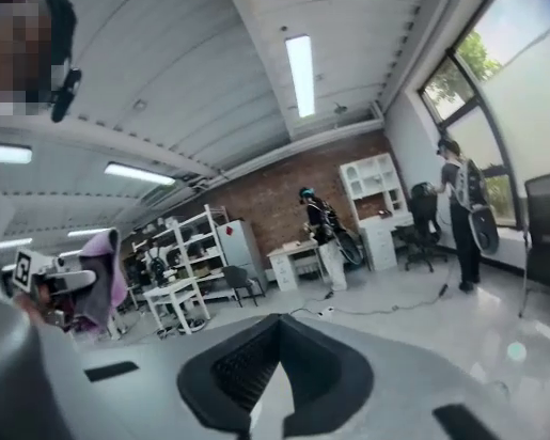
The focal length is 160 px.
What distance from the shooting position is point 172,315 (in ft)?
9.19

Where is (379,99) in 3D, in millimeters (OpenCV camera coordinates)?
(1940, -2324, 2355)

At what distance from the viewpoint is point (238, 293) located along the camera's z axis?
3.04 m

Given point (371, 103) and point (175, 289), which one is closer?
point (175, 289)

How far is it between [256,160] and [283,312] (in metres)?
2.71

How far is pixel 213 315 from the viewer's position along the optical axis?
2.50 meters

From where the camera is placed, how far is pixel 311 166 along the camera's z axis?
323.4cm

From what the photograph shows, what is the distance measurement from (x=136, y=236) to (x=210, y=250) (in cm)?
324.9

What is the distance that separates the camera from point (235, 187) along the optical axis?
11.967 feet

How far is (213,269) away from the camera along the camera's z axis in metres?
3.63

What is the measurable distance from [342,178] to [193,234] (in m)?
3.70

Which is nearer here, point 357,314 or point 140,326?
point 357,314

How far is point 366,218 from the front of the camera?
2937mm

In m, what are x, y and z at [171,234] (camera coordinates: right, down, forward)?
(-2.687, 0.332, 3.749)

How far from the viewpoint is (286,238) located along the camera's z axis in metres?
3.36

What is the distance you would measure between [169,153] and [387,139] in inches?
164.17

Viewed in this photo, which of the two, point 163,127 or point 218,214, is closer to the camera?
point 163,127
